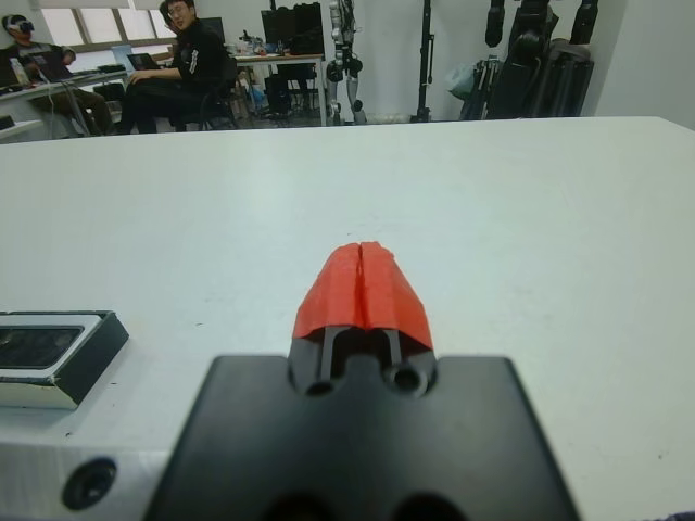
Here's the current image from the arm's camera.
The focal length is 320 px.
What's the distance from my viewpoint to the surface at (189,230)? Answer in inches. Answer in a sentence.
The surface at (189,230) is at a depth of 11.9 inches.
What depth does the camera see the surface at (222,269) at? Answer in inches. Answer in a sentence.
The surface at (222,269) sits 9.7 inches from the camera.
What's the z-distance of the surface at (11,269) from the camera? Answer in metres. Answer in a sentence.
The distance from the camera to the surface at (11,269) is 0.257 metres.
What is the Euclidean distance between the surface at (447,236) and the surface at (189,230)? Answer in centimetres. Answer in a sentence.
The surface at (447,236) and the surface at (189,230) sit about 23.7 centimetres from each other.
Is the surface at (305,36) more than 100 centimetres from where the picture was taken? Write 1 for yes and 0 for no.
1
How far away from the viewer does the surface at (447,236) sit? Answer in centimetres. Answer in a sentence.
The surface at (447,236) appears at a camera distance of 27.8 centimetres.
